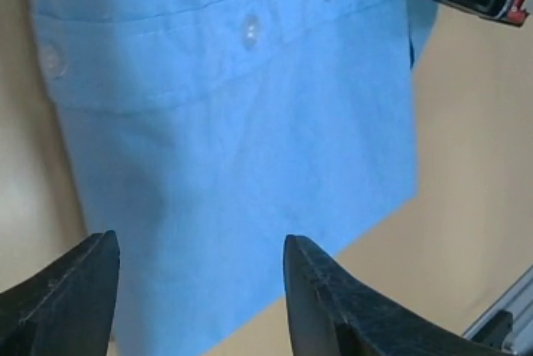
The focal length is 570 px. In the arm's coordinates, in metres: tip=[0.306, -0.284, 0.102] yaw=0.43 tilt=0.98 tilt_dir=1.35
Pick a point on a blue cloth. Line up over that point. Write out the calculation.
Blue cloth: pixel (228, 70)
Where the gripper would land: (49, 196)
Gap right in the picture ≈ 0.060 m
Gap up in the picture ≈ 0.047 m
Picture right, in the arm's axes = (cos(yaw), sin(yaw)) = (cos(0.43), sin(0.43)) = (0.909, 0.417)
Picture up, in the arm's axes = (-sin(yaw), cos(yaw)) = (-0.417, 0.909)
Move = gap right · picture right + gap up · picture up = 0.060 · (0.909, 0.417) + 0.047 · (-0.417, 0.909) = (0.035, 0.068) m
Goal = tip + move = (0.306, -0.284) + (0.035, 0.068) = (0.341, -0.216) m
Length of the move = √(0.035² + 0.068²) = 0.076 m
Lined up to begin with (within 0.02 m)? 0.076 ≥ 0.02, so no
